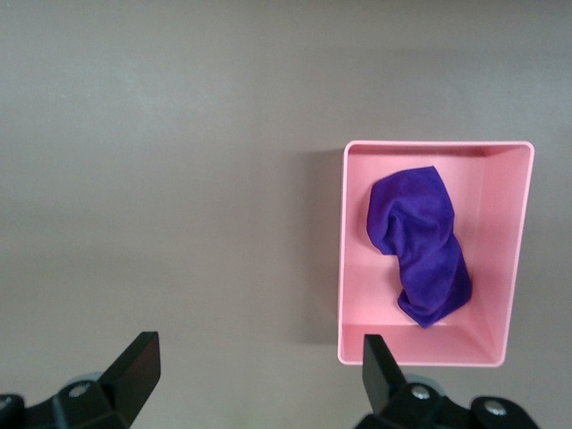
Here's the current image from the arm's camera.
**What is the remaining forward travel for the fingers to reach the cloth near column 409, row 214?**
~36.8cm.

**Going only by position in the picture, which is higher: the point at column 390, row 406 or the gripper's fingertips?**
The gripper's fingertips.

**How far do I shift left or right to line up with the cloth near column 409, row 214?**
Right: 20.0cm.

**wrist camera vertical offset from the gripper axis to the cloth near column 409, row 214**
Up: 2.0cm.

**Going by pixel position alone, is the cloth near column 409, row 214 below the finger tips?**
No.

